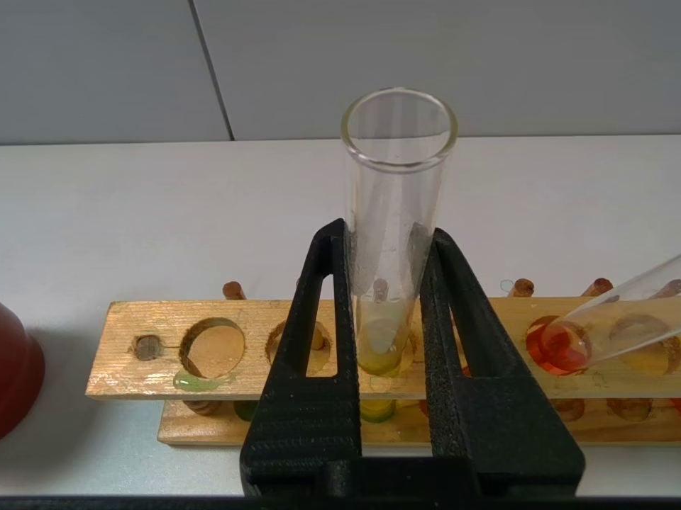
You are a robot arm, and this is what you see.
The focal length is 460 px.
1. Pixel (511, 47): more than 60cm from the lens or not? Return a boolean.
False
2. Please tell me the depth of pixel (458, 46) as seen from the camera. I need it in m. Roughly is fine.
Approx. 0.28m.
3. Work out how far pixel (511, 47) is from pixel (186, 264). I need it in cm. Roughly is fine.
Approx. 24cm.
